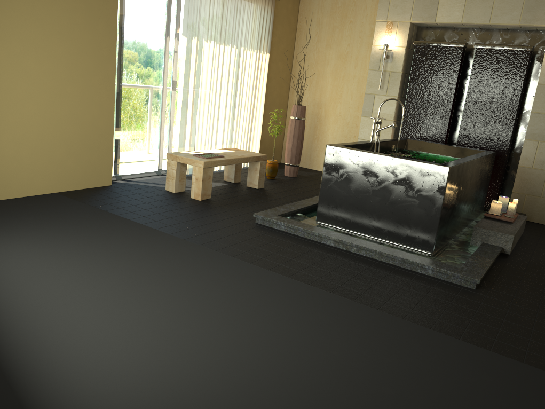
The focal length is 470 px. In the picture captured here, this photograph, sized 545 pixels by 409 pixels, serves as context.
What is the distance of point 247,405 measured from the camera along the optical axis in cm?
184

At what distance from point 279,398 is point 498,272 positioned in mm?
2475

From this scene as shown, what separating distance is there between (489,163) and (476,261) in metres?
1.90

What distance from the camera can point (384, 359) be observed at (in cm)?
227

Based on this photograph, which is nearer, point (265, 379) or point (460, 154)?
point (265, 379)

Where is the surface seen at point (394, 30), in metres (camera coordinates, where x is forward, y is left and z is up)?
(6.02, -1.56, 2.22)

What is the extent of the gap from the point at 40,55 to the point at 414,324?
3.64m

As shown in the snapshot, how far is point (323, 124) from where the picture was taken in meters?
7.13

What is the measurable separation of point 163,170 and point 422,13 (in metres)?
3.73

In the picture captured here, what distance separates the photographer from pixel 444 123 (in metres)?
5.87

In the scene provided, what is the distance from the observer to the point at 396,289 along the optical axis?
122 inches

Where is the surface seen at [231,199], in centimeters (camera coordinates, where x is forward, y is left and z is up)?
(492, 43, 5)

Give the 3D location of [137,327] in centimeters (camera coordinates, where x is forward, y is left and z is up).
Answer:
(230, 65, -59)

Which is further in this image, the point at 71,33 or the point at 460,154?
the point at 460,154

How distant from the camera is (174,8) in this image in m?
5.36

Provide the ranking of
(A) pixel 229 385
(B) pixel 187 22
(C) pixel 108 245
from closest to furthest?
(A) pixel 229 385
(C) pixel 108 245
(B) pixel 187 22

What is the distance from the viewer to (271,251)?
3.55m

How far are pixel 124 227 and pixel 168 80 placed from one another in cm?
246

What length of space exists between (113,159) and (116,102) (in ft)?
2.00

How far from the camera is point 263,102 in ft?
22.3

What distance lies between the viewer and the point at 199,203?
4.63m

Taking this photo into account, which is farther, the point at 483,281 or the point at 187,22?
the point at 187,22

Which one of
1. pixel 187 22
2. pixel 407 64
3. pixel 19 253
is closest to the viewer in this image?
pixel 19 253
